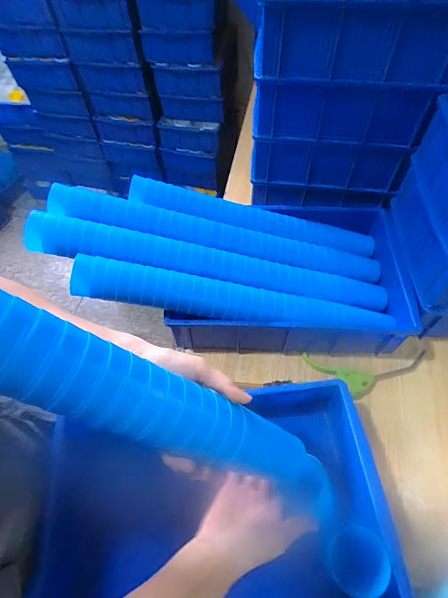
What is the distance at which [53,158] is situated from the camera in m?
1.65

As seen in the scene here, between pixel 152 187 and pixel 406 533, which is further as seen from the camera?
pixel 152 187

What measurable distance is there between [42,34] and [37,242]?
106.7cm

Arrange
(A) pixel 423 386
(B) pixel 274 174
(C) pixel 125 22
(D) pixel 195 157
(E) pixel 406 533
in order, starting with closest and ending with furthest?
(E) pixel 406 533
(A) pixel 423 386
(B) pixel 274 174
(C) pixel 125 22
(D) pixel 195 157

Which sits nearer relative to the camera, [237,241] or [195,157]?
[237,241]

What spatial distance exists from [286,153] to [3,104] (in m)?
1.38

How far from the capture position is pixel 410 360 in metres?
0.60

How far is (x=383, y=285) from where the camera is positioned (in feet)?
2.10

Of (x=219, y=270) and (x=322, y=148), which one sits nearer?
(x=219, y=270)

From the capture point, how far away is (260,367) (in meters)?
0.61

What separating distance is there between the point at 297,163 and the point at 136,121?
3.270 ft

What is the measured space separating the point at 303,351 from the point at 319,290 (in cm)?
10.9

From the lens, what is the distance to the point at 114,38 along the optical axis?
1.14 meters

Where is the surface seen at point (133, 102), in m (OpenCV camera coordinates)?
(-0.346, -0.757, 1.328)

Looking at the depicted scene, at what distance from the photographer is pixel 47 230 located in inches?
19.77

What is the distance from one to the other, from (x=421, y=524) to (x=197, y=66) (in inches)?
54.57

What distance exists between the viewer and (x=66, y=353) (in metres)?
0.24

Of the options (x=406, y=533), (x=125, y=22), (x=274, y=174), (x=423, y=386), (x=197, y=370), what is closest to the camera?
(x=197, y=370)

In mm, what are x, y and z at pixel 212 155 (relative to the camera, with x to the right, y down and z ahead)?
(-49, -614, 1466)

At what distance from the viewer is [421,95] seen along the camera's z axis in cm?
53.8

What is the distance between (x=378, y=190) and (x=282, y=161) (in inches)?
7.92

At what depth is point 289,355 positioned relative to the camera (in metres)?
0.61

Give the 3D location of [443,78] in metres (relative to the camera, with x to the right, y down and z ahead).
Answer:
(0.332, -0.332, 0.513)
